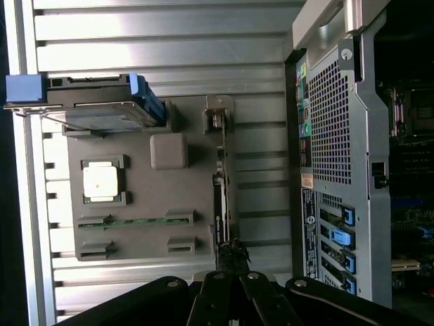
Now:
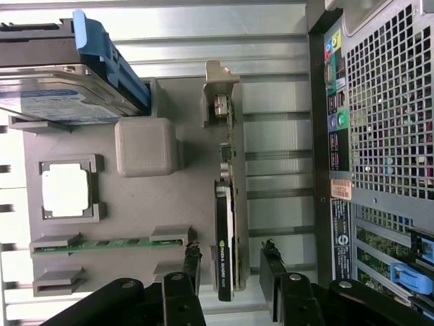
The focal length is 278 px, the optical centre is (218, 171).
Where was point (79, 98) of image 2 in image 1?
[120, 117]
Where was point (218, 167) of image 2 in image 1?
[215, 164]
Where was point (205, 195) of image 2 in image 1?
[205, 185]
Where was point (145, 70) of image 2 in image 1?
[159, 89]
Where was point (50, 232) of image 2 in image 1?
[88, 213]
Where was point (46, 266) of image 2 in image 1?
[85, 239]
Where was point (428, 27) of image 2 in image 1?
[346, 76]
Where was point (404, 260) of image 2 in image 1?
[338, 225]
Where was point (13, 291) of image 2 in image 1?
[59, 259]
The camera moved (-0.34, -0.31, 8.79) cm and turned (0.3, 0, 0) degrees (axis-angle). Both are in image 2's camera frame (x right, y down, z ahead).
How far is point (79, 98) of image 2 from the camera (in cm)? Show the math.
In image 1: (120, 117)
Lens distortion: small
Without the rotation = (120, 117) rotated by (-0.3, 0, 0) degrees = (120, 119)
Disparity in x = 120 - 79 = 41 px
Pixels from centre = 120 - 218 = -98 px
Depth = (focal length * move right - pixels from centre * move ahead) / disparity = (278 * (-0.34) - (-98) * 8.79) / 41 = (-94.52 - (-861.42)) / 41 = 766.9 / 41 = 18.7 cm
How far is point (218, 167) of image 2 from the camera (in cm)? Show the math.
In image 1: (215, 164)
Lens distortion: small
Without the rotation = (215, 164) rotated by (-0.3, 0, 0) degrees = (215, 165)
Disparity in x = 215 - 218 = -3 px, too small to triangulate
Depth ≈ 28.5 cm
